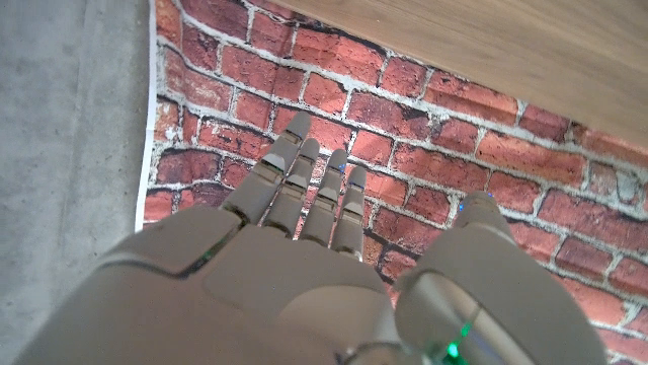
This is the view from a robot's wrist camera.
depth check: pixel (430, 27) beyond pixel (383, 113)? Nope
How far would I have to move to get from pixel (387, 131) to pixel (246, 154) in a straight line? Reply in plain English. Pixel (387, 131) and pixel (246, 154) are 32.0 cm apart.
From the camera, how far is pixel (142, 52)? Reply in plain English. From the viewpoint of this photo, pixel (142, 52) is 33.8 cm away.
